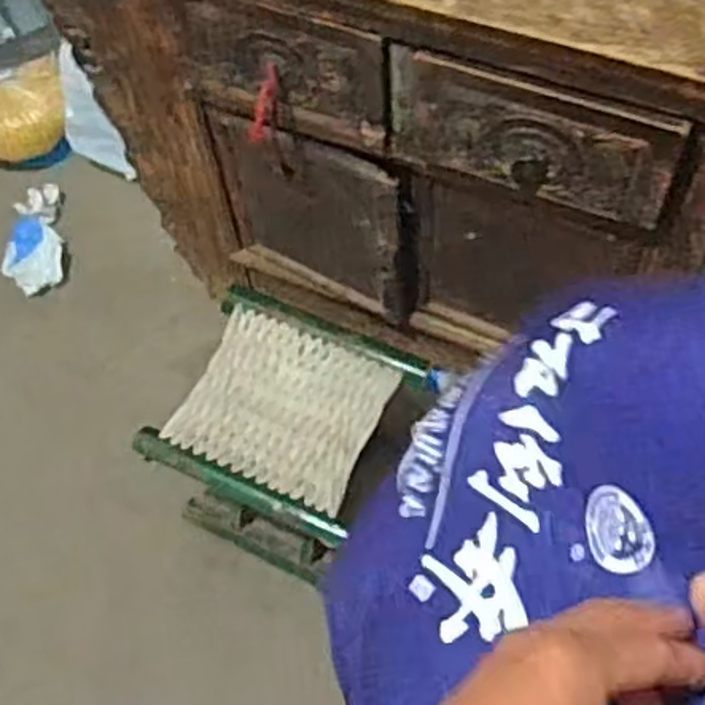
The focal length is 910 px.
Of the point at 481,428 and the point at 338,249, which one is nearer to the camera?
the point at 481,428

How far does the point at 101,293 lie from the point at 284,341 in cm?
49.7

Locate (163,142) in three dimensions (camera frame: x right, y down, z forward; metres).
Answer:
(-0.248, -0.276, 1.149)

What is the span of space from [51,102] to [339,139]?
81.6 cm

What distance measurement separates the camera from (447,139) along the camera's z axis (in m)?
0.88

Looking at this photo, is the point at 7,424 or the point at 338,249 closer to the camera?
the point at 338,249

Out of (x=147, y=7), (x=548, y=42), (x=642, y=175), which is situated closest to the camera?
(x=548, y=42)

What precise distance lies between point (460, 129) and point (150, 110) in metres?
0.43

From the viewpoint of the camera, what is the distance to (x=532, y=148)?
32.82 inches

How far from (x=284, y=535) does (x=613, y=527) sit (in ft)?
2.94

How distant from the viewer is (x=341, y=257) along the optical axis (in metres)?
1.20

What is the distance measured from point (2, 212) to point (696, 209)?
1.21m

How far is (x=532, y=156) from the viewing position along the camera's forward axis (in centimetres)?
84.1

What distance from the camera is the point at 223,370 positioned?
1.17 m

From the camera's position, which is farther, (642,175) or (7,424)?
(7,424)

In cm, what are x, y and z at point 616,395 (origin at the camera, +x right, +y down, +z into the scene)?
(13.2, 1.9, 46.5)

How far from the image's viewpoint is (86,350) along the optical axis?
1500 mm

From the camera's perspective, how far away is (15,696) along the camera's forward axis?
4.412ft

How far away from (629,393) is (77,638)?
3.672ft

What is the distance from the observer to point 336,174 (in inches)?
40.04

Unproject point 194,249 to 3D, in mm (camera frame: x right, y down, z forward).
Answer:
(-240, -161, 1361)

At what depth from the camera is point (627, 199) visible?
2.723ft

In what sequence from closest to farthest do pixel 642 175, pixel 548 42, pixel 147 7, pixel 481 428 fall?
pixel 481 428 < pixel 548 42 < pixel 642 175 < pixel 147 7
